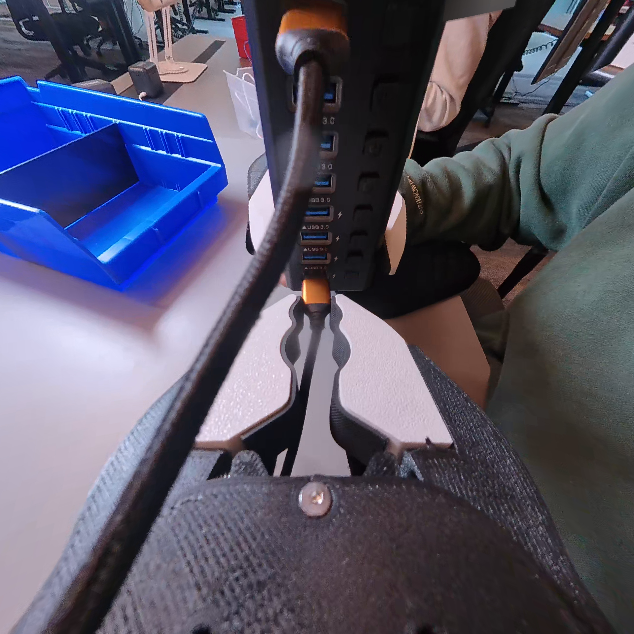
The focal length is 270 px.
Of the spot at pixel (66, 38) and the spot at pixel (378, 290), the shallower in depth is the spot at pixel (378, 290).
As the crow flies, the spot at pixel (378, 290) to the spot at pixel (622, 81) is 25.7cm.
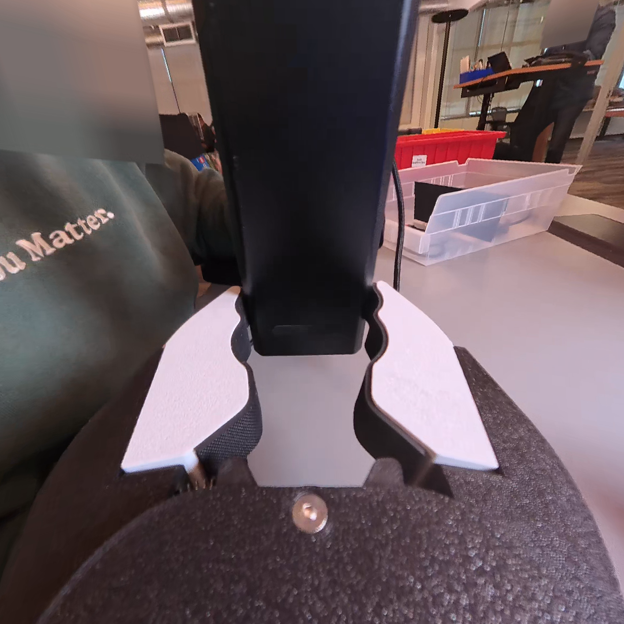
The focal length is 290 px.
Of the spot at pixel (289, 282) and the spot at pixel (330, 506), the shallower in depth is the spot at pixel (330, 506).
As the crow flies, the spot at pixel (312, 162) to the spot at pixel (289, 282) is 4.1cm.
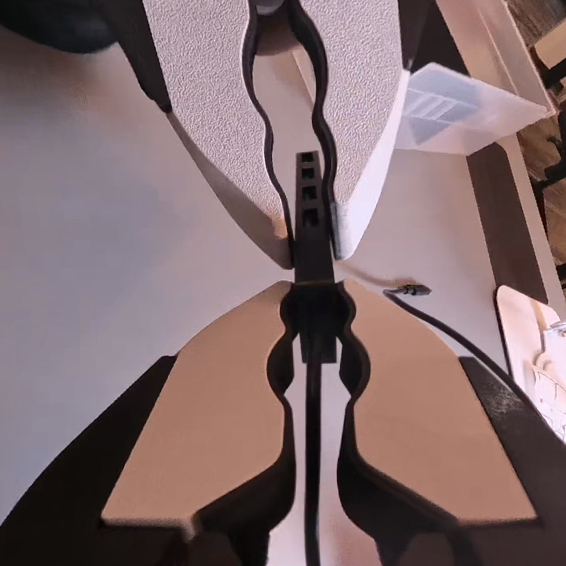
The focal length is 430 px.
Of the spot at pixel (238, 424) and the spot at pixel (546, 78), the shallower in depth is the spot at pixel (238, 424).
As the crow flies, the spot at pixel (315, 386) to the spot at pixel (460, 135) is 41.4cm.
